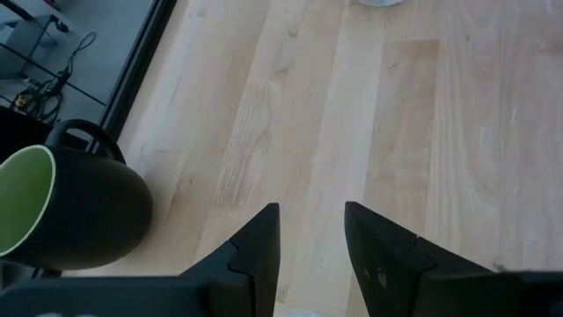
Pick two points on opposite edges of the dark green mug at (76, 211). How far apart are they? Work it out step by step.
Real size ≈ 13.6 cm
Edge pixels: (76, 120), (76, 269)
Size in pixels = 269 − 120 = 149 px
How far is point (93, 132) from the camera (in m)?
0.283
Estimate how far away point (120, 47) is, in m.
2.025
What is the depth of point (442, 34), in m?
0.260
